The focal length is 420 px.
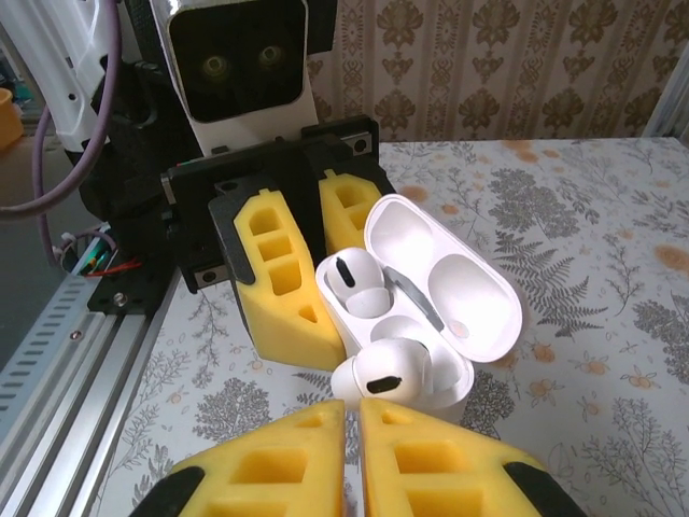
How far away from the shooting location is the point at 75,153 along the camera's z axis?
0.373 metres

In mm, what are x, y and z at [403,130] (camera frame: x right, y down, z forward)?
(97, -223, 735)

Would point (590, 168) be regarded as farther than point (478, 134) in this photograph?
No

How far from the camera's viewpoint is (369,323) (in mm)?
120

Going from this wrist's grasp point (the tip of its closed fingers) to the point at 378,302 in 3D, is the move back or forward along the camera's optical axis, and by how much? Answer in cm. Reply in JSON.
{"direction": "forward", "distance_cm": 3.2}

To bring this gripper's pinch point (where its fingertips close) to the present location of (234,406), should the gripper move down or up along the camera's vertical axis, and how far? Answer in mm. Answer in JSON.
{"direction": "down", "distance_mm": 88}

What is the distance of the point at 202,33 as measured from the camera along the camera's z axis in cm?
15.2

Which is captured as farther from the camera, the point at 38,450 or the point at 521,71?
the point at 521,71

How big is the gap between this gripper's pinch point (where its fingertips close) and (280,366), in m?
0.294

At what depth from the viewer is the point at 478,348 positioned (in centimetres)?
10.7

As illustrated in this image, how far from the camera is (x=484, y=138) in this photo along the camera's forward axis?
0.744m

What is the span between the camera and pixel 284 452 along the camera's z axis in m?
0.071

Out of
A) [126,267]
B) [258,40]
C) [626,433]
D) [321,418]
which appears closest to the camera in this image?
[321,418]

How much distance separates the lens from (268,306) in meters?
0.133

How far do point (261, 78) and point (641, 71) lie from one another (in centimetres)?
74.0

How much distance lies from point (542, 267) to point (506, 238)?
5.5 centimetres

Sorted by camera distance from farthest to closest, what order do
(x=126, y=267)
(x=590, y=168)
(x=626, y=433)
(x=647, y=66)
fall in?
(x=647, y=66) → (x=590, y=168) → (x=126, y=267) → (x=626, y=433)

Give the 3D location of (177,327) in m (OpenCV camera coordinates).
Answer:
(-0.167, 0.068, 0.409)

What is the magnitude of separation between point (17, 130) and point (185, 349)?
23.28 inches

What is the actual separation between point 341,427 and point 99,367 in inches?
15.03

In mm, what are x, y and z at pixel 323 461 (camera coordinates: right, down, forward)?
(-4, 32, 65)

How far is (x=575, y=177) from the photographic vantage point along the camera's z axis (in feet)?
1.915

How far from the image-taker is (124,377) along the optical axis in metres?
0.372

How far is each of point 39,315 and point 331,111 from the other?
0.509 m

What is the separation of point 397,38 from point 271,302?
61.6cm

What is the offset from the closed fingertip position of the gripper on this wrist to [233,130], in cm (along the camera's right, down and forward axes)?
(-5.2, -9.2, 9.2)

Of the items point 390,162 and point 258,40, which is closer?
point 258,40
